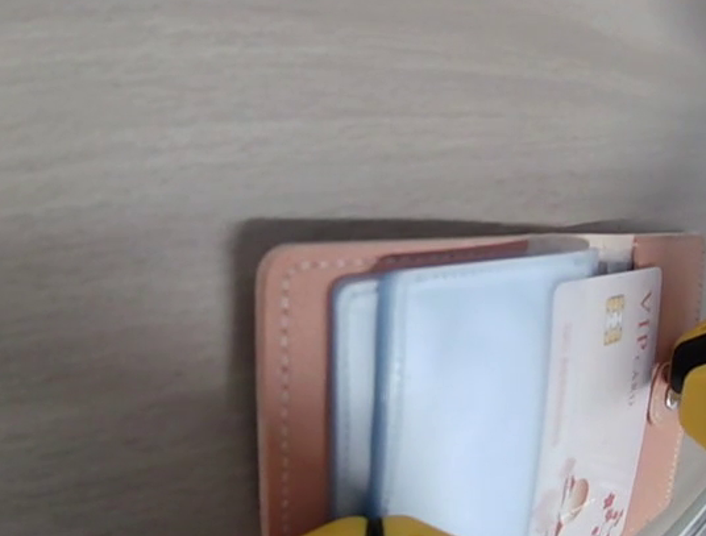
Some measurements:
What's the range from the camera to the white credit card seen at (x=593, y=415)?
=> Its depth is about 123 mm.
The pink card holder seen at (x=290, y=415) is how far from the camera?
=> 82 mm or so.
what is distance between the spot at pixel (x=402, y=252) and the spot at pixel (x=414, y=223)
=> 9 mm or so.
Say the depth of the spot at pixel (x=289, y=341).
=> That's 81 mm.
Estimate how far from the lens the spot at pixel (x=207, y=489) is.
=> The depth is 82 mm.
How far apart are the white credit card seen at (x=593, y=415) and the pink card holder seen at (x=290, y=415) in real space, point to point?
=> Roughly 81 mm.
